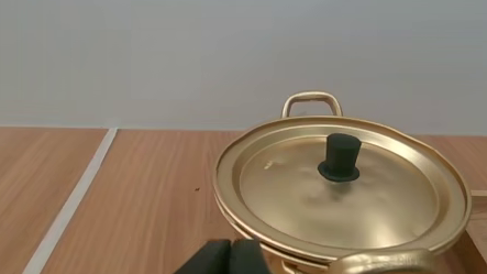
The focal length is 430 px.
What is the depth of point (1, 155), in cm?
42.3
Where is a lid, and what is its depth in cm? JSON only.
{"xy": [327, 188], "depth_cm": 26.9}
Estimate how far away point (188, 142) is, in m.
0.465
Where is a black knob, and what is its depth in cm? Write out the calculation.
Pixel: (339, 168)
Opposite edges: (337, 180), (341, 133)
Apparent size = √((341 - 337)² + (180 - 133)²) = 47 px
Real size ≈ 3.1 cm
Distance = focal length × real size / apparent size = 430 × 3.1 / 47 = 28.4 cm
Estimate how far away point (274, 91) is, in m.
0.470
